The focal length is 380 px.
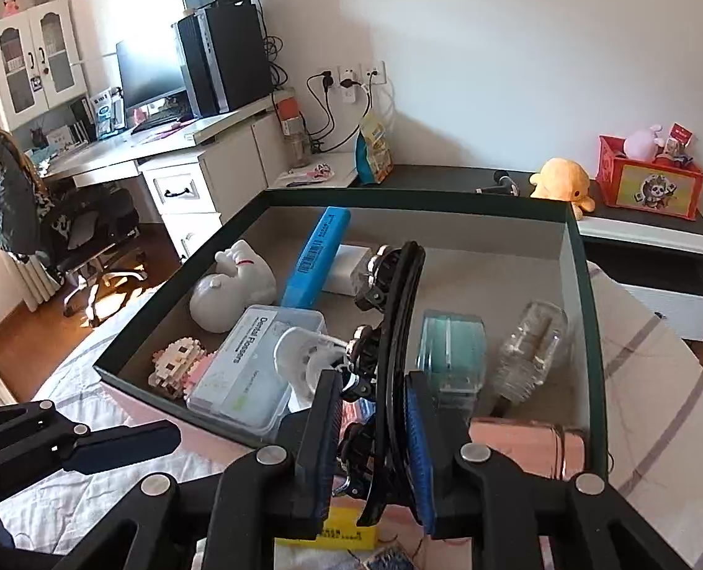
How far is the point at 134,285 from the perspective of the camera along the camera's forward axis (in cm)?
178.9

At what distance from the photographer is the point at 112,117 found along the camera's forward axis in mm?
1677

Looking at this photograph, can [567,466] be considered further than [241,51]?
No

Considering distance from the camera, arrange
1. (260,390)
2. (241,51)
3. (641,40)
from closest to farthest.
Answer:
(260,390) → (641,40) → (241,51)

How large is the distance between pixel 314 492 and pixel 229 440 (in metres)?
0.105

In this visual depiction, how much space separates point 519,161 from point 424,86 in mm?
411

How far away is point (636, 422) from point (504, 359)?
0.093 metres

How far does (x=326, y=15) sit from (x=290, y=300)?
1.260 meters

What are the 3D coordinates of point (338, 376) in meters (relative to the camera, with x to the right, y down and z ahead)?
(-0.004, 0.028, 0.115)

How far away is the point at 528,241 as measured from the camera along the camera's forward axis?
0.954 feet

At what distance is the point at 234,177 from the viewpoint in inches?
44.41

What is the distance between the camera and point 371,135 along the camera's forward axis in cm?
116.7

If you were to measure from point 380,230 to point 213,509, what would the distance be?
296 mm

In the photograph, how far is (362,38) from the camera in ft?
3.635

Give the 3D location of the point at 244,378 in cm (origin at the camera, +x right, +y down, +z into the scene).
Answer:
(-6.1, 5.3, 20.6)

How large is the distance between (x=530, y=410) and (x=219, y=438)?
166mm

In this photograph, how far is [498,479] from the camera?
6.6 centimetres

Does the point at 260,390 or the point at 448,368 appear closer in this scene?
the point at 448,368

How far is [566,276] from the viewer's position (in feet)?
0.819

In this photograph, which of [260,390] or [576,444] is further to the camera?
[260,390]

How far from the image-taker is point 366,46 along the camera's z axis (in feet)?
3.674

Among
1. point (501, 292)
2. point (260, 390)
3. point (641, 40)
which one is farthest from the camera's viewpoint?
point (641, 40)

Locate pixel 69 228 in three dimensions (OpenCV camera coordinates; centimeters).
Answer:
(-130.9, -26.2, 140.0)
